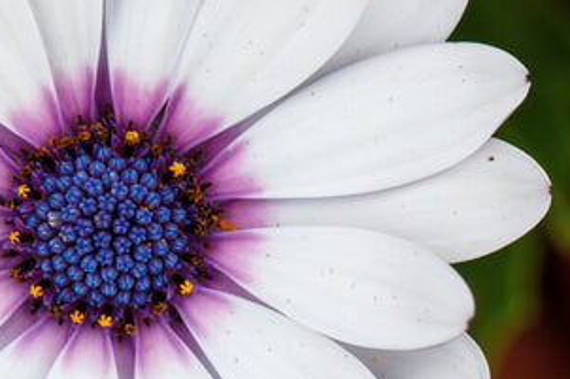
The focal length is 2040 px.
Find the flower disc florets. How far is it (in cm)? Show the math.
Location: (108, 225)
Opposite edges: (91, 121), (125, 334)
Apparent size = sqrt((125 - 91)**2 + (334 - 121)**2) = 216 px
Real size ~ 1.6 cm
Distance from the camera = focal length * real size / apparent size = 2040 * 1.6 / 216 = 15.1 cm
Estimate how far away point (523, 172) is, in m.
0.138
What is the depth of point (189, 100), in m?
0.148
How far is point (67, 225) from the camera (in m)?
0.155
